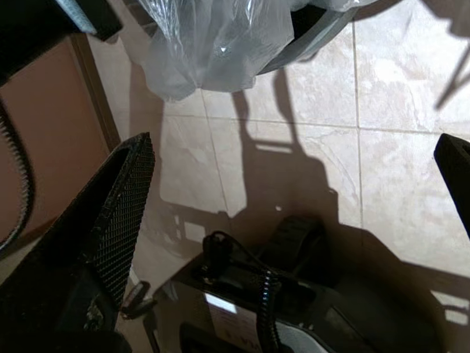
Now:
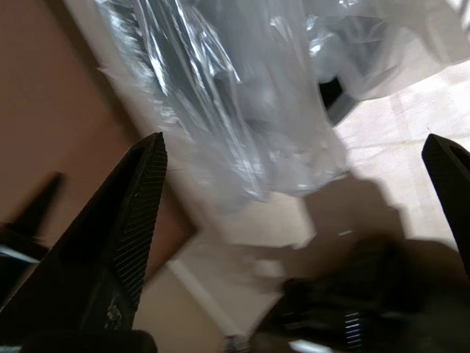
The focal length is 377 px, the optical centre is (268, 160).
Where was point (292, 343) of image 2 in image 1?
[207, 295]
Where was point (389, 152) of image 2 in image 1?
[338, 135]
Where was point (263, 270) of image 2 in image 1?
[189, 233]
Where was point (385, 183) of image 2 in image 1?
[328, 165]
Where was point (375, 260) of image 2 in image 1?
[301, 235]
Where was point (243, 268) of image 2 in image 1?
[169, 228]
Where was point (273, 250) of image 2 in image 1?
[202, 214]
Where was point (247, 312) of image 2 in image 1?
[163, 274]
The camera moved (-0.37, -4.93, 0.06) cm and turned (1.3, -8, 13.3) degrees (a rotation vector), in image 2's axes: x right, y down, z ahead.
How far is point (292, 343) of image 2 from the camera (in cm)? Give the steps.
Match in image 1: (207, 295)
Lens distortion: small
Without the rotation = (207, 295) rotated by (-1.3, 8, -13.3) degrees = (293, 308)
Shift in y = 308 - 343 = -35 px
Pixels from centre = 308 - 160 = 148 px
Depth = (focal length × move down - pixels from centre × move ahead) / shift = (377 × (-4.93) - 148 × 0.06) / (-35) = (-1858.61 - 8.88) / (-35) = -1867.49 / (-35) = 53.4 cm
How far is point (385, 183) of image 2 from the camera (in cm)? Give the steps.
Match in image 1: (328, 165)
Lens distortion: small
Without the rotation = (328, 165) rotated by (-1.3, 8, -13.3) degrees = (384, 153)
Shift in y = 153 - 183 = -30 px
Pixels from centre = 153 - 160 = -7 px
Depth = (focal length × move down - pixels from centre × move ahead) / shift = (377 × (-4.93) - (-7) × 0.06) / (-30) = (-1858.61 - (-0.42)) / (-30) = -1858.19 / (-30) = 61.9 cm
